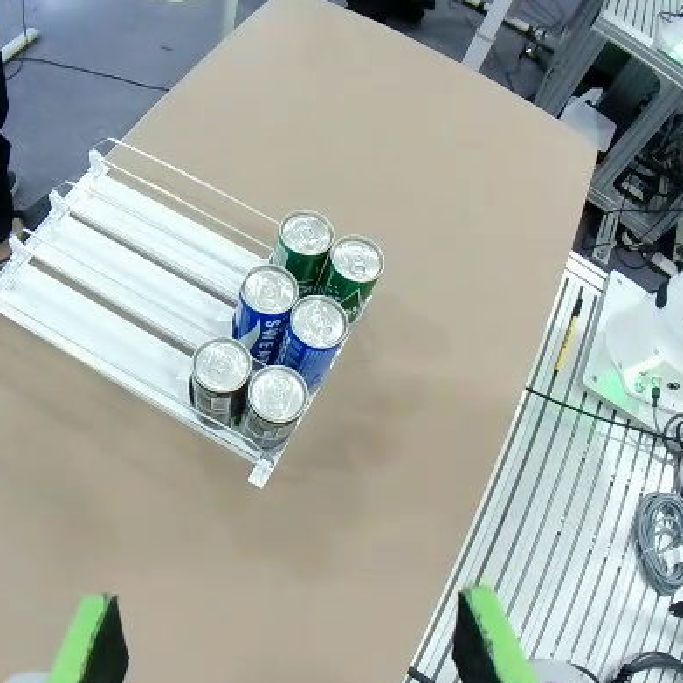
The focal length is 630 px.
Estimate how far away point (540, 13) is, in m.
2.352
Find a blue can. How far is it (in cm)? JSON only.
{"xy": [271, 289], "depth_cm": 55.0}
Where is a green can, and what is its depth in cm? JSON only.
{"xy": [355, 266], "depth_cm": 57.2}
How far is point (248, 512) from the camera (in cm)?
62.6
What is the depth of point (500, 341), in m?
0.740
